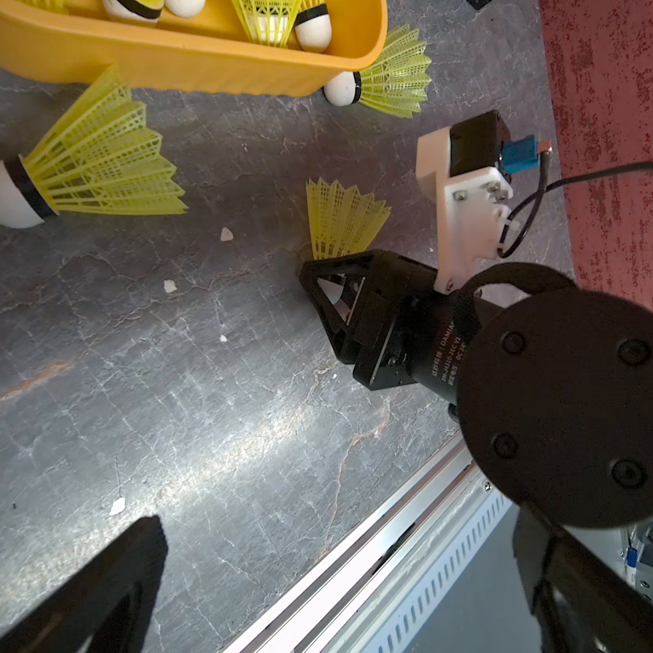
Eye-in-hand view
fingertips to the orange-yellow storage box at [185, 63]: Left: 0.076 meters, up: 0.113 meters, forward: 0.151 meters.
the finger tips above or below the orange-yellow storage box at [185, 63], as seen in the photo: Below.
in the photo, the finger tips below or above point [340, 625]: Above.
